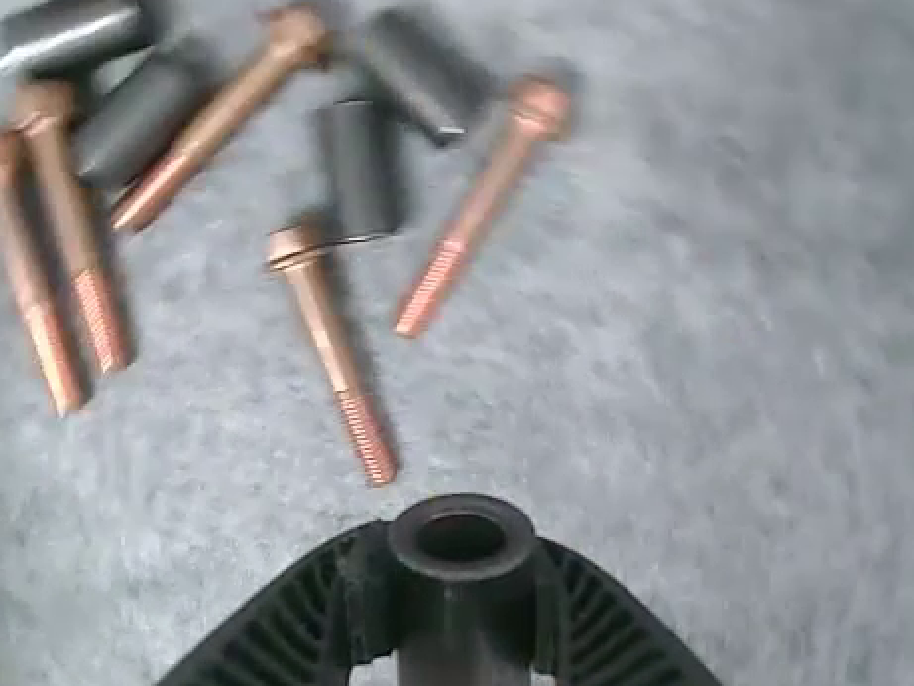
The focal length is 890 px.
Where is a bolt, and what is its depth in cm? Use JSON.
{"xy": [538, 102], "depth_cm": 22.6}
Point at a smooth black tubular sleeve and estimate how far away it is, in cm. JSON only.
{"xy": [84, 28], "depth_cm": 22.4}
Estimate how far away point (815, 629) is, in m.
0.27
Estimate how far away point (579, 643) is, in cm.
10.7
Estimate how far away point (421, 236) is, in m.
0.25
